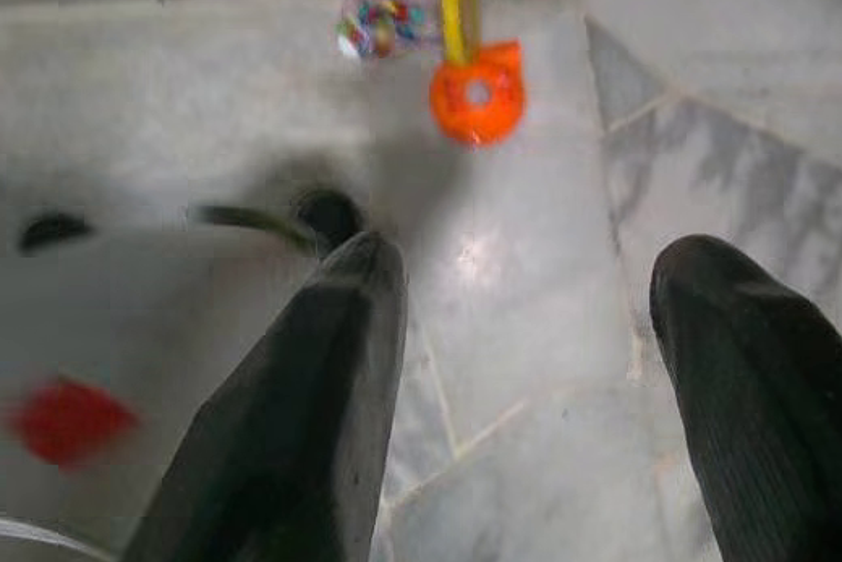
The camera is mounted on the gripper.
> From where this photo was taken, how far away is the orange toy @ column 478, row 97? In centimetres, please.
Roughly 61.4 cm from the viewpoint.
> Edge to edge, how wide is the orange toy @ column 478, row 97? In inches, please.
About 3.5 in.
